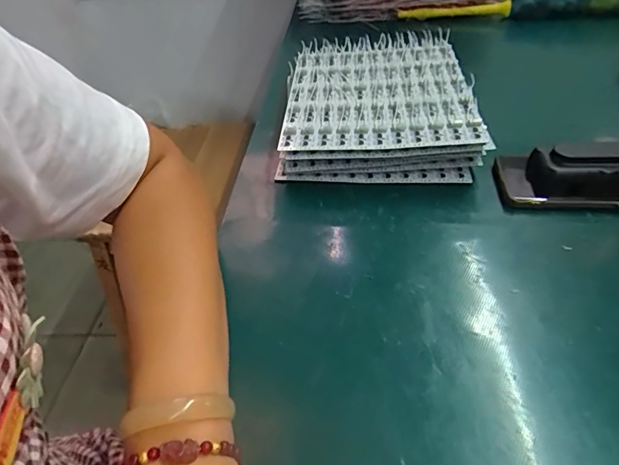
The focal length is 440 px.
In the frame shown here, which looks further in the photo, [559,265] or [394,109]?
[394,109]

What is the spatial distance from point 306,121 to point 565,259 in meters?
0.273

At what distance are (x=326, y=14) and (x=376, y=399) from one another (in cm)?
71.5

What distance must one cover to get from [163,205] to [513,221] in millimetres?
299

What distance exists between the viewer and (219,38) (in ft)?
4.471

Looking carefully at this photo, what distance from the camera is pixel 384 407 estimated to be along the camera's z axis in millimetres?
277

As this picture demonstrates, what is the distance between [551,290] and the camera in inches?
12.84

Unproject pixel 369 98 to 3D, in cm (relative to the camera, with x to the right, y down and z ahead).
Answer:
(6.5, -14.6, 47.9)

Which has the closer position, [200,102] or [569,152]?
[569,152]

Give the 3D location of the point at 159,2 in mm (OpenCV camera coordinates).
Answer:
(-462, -712, 1355)

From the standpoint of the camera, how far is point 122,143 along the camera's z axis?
0.296m

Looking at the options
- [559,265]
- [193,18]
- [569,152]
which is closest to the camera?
[559,265]

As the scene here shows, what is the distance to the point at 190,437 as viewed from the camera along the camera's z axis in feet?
0.713

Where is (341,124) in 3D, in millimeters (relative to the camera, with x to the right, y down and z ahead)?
(33, -111, 449)

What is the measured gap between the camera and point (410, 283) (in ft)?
1.134

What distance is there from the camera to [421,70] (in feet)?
1.697

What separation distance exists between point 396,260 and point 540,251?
11.5cm

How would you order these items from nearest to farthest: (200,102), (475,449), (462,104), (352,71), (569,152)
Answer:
1. (475,449)
2. (569,152)
3. (462,104)
4. (352,71)
5. (200,102)

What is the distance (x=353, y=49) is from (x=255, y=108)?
918mm

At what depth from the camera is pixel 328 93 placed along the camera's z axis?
0.497 metres

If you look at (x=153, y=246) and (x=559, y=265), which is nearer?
(x=153, y=246)

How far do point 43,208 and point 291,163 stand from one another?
23.5 centimetres

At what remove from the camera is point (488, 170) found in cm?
43.8
